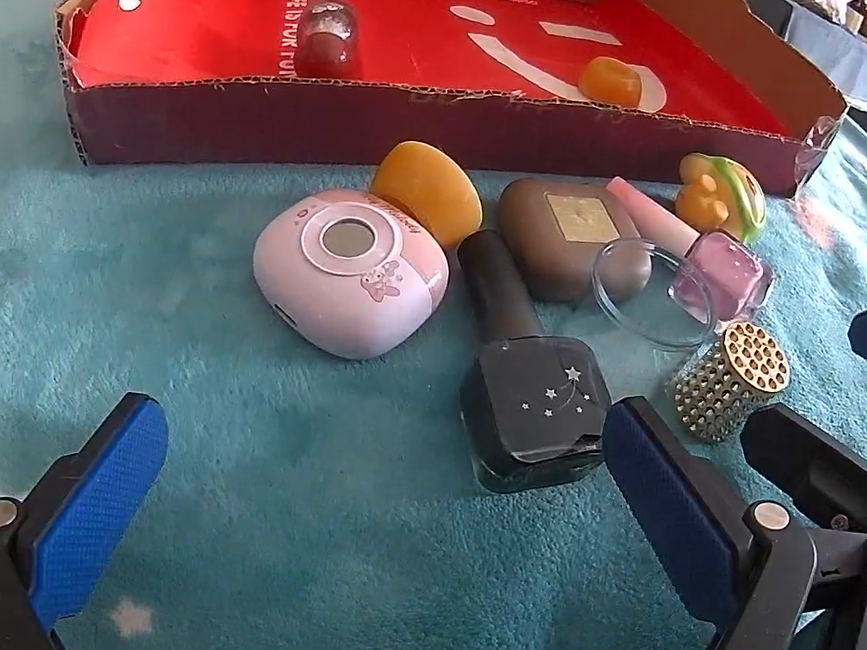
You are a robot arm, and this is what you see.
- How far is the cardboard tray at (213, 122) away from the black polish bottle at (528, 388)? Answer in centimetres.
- I get 13.0 centimetres.
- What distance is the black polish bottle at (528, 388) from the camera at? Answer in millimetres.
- It's about 120 millimetres away.
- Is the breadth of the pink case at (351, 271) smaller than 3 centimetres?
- No.
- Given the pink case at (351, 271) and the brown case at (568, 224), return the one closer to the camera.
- the pink case
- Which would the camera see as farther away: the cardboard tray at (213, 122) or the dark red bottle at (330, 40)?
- Looks like the dark red bottle.
